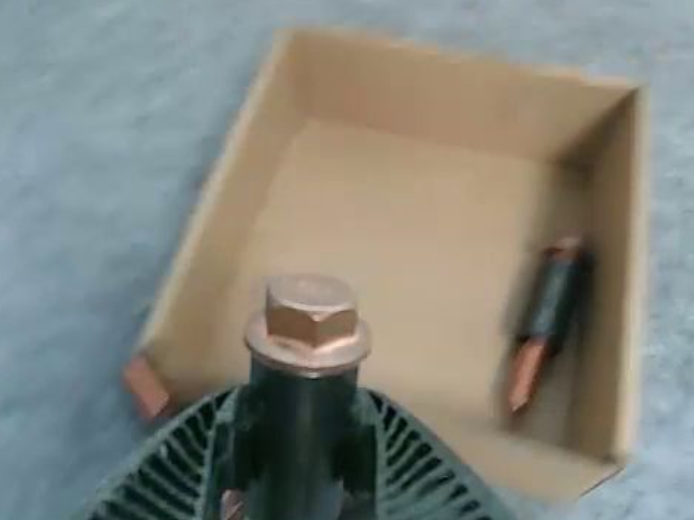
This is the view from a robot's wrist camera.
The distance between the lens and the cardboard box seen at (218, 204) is 9 inches.
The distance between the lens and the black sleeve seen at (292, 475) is 4 inches.
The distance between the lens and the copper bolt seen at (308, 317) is 4 inches.
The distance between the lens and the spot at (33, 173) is 12 inches.
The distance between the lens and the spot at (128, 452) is 9 inches.
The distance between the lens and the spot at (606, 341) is 9 inches.
